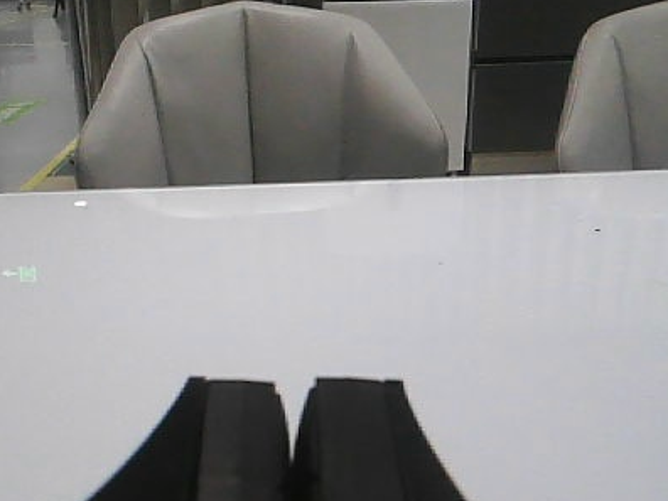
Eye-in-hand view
### Estimate the real-world distance between the spot at column 510, row 226 and the spot at column 650, row 91. In centimetres, please.
approx. 43.2 cm

### Find out if the spot at column 510, row 226 is farther than 100 cm from the camera
Return a boolean.
false

### Depth ordering question: the spot at column 230, row 9 in front of the spot at column 393, row 258 relative to the camera? Return a boolean.
false

### What distance separates the spot at column 441, row 137 from the spot at column 157, row 344? In centimetres, please.
approx. 63.2 cm

### How much is the distance from the spot at column 393, row 258 to the spot at column 230, row 9? In centimetres, please.
approx. 62.4 cm

### Is the spot at column 650, row 91 farther from the camera than the spot at column 157, row 344? Return a boolean.
true

